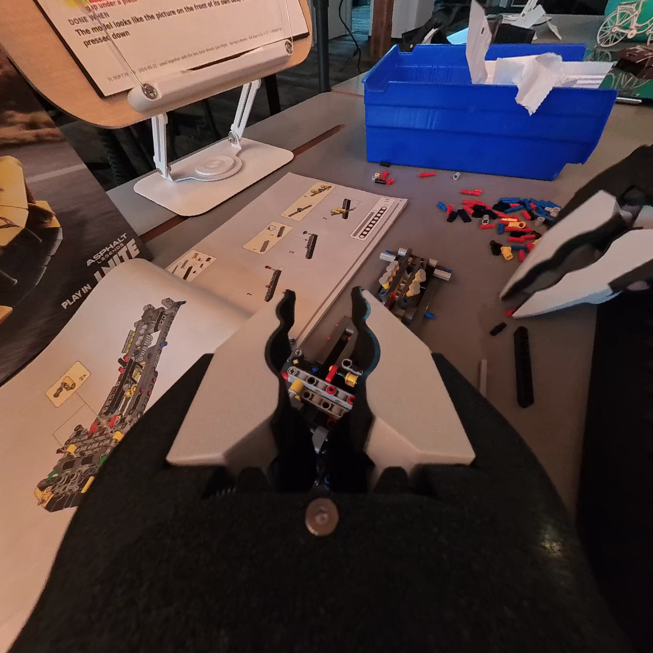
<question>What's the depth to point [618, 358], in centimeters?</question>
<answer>Close to 20.6 cm.</answer>
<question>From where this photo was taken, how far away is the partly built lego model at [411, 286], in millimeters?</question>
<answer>Approximately 232 mm.</answer>
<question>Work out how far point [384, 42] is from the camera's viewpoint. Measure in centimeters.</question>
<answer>Approximately 333.4 cm.</answer>
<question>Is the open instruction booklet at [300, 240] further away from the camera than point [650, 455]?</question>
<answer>yes</answer>
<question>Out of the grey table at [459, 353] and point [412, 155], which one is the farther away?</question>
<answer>Point [412, 155] sits farther back.</answer>
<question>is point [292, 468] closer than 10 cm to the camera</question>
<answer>no</answer>
